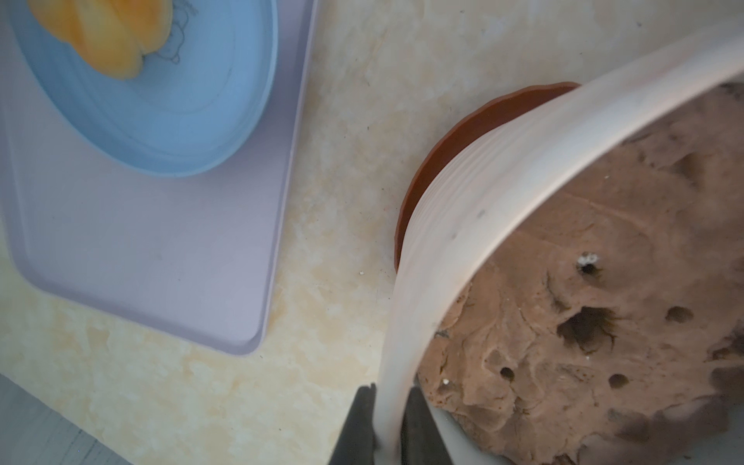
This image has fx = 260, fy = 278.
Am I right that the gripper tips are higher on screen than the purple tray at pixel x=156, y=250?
No.

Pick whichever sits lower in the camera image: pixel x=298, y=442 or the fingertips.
Pixel x=298, y=442 is lower in the camera image.

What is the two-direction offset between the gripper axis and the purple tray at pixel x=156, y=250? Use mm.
Go 210 millimetres to the left and 30 millimetres down.

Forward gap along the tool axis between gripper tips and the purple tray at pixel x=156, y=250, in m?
Roughly 0.154 metres.

